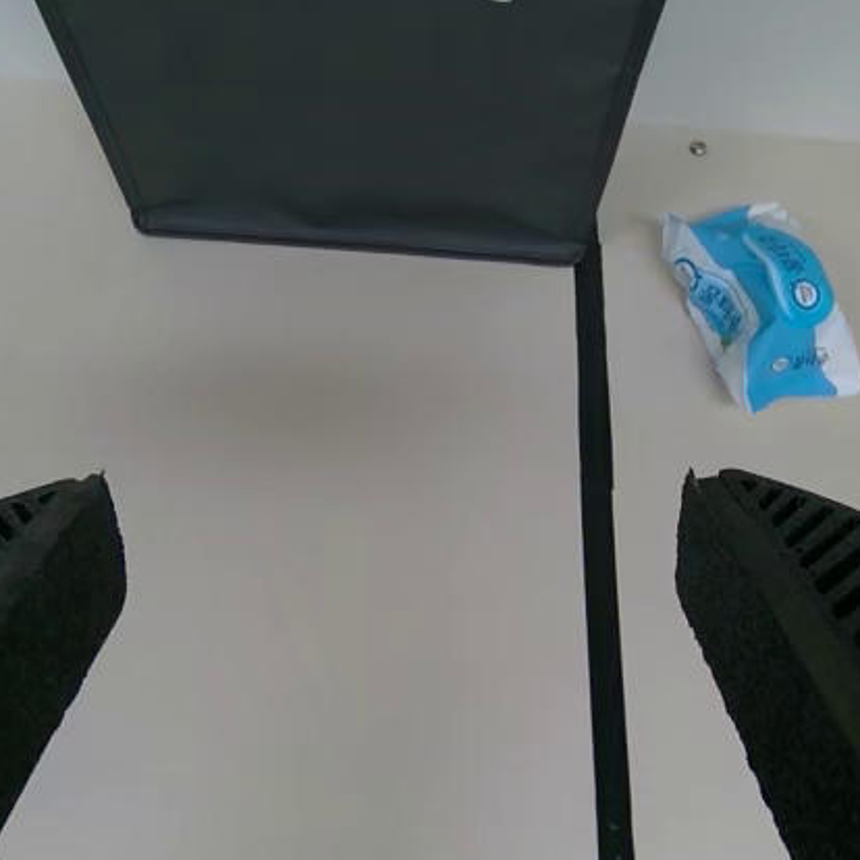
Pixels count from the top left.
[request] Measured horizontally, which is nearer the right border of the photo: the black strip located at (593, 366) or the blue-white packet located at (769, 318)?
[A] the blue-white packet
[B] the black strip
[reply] A
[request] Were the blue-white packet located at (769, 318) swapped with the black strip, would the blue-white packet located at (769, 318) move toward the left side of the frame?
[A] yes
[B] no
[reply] A
